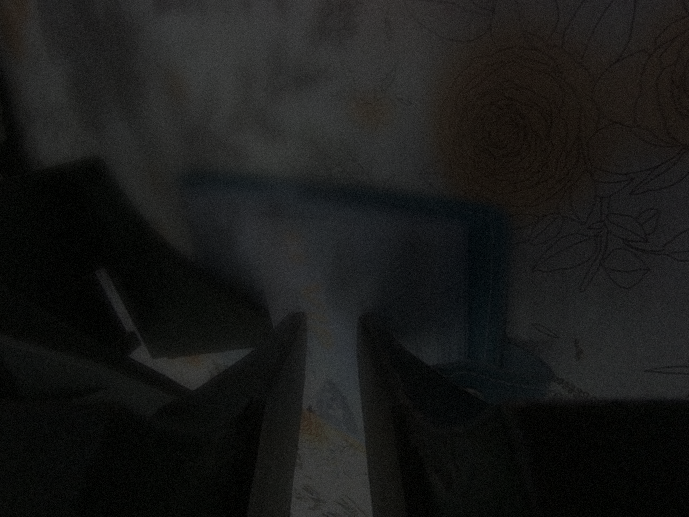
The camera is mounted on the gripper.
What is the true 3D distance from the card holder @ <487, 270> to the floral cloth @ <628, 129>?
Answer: About 47 millimeters
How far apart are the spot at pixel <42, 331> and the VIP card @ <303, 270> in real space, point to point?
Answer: About 86 millimeters
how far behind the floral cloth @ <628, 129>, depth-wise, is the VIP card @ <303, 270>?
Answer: About 67 millimeters
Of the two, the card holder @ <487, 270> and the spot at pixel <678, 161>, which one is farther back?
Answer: The card holder @ <487, 270>
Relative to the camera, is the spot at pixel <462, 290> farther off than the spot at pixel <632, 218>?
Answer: Yes
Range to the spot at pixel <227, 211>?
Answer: About 187 millimeters
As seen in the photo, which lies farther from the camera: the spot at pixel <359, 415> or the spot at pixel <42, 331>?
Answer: The spot at pixel <359, 415>
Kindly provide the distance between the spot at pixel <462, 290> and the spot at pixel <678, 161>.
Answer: About 58 millimeters
